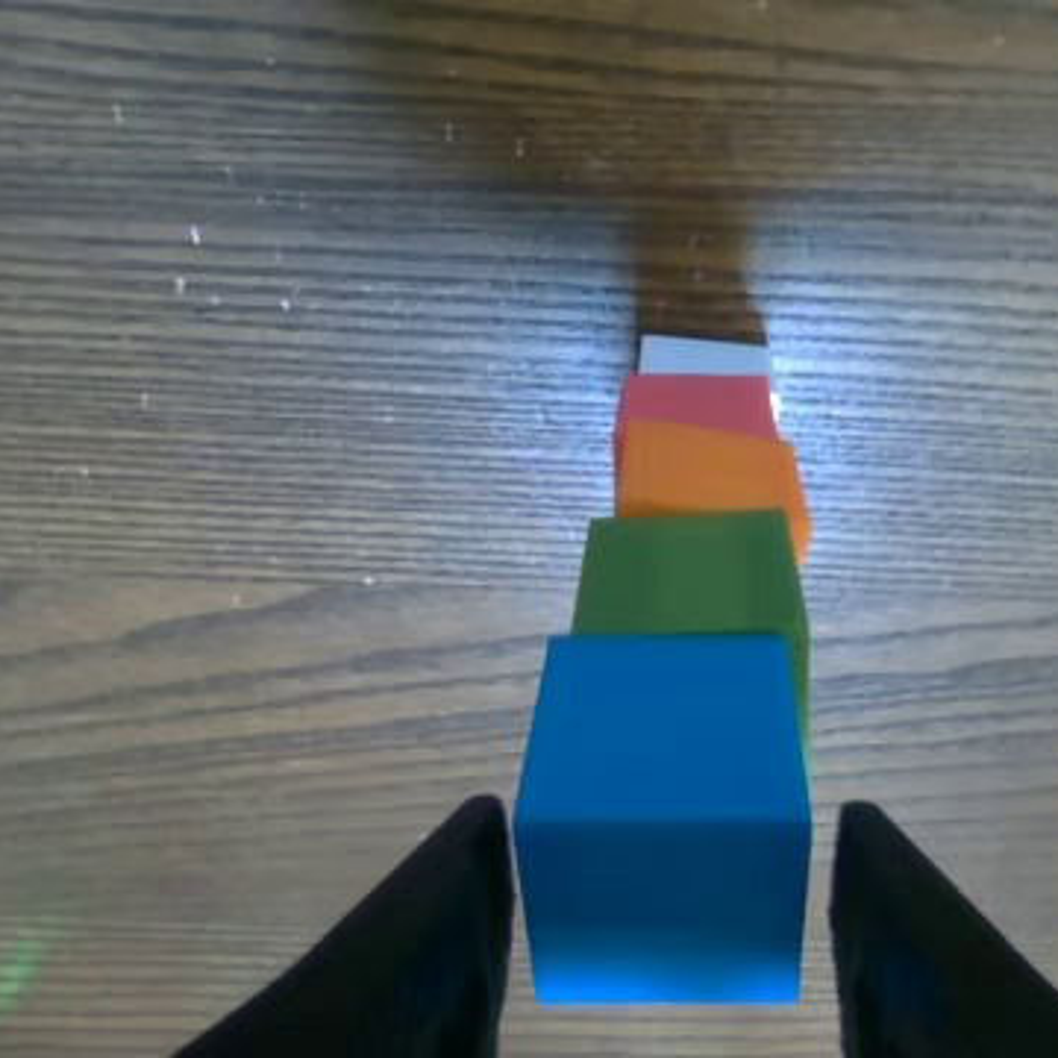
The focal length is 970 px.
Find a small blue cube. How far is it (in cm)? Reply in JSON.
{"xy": [665, 806], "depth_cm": 8.5}
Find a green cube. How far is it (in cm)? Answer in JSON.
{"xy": [686, 574], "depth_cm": 11.4}
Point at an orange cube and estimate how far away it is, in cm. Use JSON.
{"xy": [692, 468], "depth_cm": 14.0}
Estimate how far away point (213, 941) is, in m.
0.288
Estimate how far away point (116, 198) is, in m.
0.182
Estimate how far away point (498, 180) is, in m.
0.180
